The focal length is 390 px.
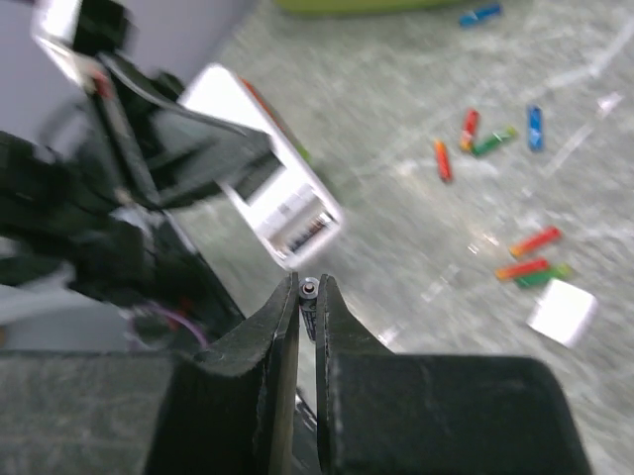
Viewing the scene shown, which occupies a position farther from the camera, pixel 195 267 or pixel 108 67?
pixel 195 267

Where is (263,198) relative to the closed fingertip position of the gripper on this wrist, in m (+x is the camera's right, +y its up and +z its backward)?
(-0.033, 0.042, -0.097)

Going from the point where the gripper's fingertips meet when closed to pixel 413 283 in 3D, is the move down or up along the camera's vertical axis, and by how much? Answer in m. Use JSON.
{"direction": "down", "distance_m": 0.031}

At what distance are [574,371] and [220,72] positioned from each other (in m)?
0.356

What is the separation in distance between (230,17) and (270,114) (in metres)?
0.225

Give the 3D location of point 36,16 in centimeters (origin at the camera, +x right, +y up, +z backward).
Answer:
(-36.3, 27.6, -48.7)

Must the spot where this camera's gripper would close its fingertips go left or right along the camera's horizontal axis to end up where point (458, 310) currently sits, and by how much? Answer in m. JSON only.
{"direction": "right", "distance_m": 0.133}

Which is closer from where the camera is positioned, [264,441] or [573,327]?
[264,441]

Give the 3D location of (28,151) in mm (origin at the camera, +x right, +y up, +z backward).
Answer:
(-202, 57, -263)

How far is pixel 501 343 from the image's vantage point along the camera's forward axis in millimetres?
348

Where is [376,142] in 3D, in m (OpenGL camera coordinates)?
(0.062, 0.109, -0.456)

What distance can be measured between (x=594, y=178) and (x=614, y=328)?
0.430ft

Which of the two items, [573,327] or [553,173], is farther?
[553,173]

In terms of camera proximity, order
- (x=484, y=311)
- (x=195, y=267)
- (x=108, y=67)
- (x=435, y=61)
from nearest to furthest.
1. (x=108, y=67)
2. (x=484, y=311)
3. (x=435, y=61)
4. (x=195, y=267)

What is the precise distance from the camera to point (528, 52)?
401 mm

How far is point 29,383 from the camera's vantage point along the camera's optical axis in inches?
1.26

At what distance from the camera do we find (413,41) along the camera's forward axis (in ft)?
1.530

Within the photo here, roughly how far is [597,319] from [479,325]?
9.3cm

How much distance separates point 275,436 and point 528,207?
0.365 meters

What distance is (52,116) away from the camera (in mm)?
569

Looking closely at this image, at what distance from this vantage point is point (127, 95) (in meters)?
0.249

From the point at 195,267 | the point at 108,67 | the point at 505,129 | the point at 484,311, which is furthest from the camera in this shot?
the point at 195,267

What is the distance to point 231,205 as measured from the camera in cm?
53.4

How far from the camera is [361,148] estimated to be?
46.3 cm

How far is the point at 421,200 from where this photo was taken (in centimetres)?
41.4

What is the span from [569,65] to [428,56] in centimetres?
14.6

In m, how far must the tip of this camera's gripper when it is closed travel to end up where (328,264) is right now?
0.297
